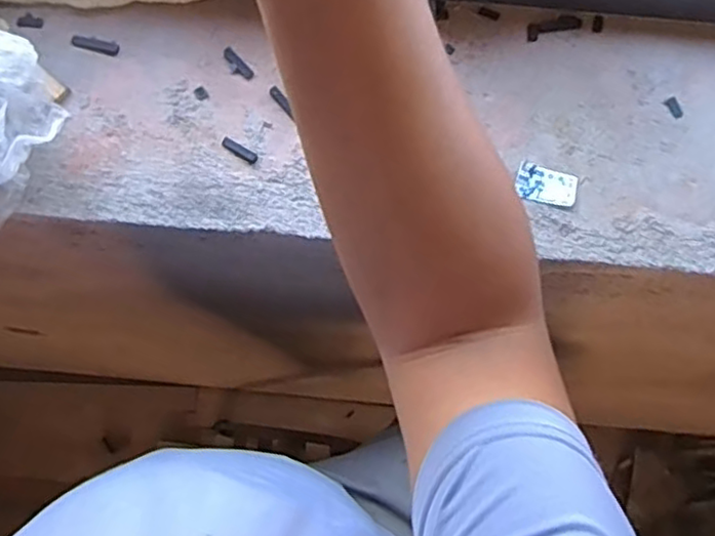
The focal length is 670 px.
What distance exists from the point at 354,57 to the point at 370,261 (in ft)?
0.339

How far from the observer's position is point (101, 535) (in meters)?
0.355

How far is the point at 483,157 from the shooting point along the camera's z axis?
1.057ft

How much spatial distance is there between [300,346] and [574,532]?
1.044 meters

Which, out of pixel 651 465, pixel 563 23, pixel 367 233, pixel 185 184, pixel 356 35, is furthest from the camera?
pixel 651 465

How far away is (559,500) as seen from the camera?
27.5cm

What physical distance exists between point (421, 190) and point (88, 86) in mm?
380

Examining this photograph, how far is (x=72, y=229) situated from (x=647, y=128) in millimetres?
496

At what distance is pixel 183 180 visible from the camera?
1.792ft

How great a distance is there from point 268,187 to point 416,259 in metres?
0.248

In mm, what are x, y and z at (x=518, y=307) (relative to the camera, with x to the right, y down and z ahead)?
(80, 20, 340)

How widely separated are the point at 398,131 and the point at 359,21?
0.051m

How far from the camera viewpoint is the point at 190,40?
574mm

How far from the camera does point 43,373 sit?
2153mm

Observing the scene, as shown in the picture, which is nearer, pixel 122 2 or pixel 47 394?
pixel 122 2

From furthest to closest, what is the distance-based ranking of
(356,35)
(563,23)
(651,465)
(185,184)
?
1. (651,465)
2. (563,23)
3. (185,184)
4. (356,35)

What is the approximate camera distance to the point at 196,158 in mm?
551

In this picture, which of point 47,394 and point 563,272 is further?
point 47,394

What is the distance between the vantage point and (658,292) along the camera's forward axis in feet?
2.006

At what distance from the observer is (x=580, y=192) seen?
0.565 metres

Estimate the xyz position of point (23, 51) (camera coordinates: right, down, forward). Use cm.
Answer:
(-25.7, -16.6, 49.6)

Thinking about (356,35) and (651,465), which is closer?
(356,35)

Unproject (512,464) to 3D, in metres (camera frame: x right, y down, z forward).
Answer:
(0.064, 0.081, 0.281)
